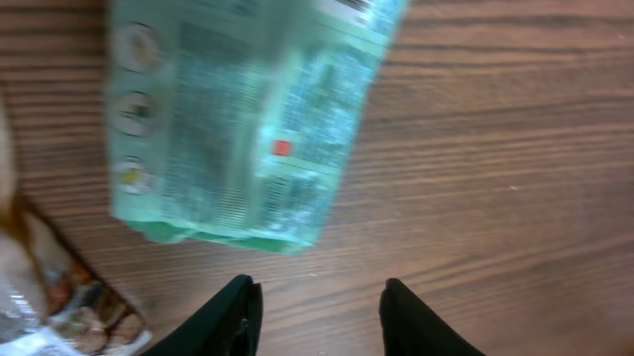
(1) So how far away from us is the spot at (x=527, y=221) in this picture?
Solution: Around 17.6 cm.
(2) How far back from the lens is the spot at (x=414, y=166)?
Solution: Around 14.3 cm.
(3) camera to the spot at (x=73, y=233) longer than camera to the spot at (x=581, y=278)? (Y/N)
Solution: N
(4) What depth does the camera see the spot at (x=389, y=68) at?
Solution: About 11.7 cm.
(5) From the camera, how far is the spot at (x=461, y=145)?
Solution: Somewhere near 14.1 cm.
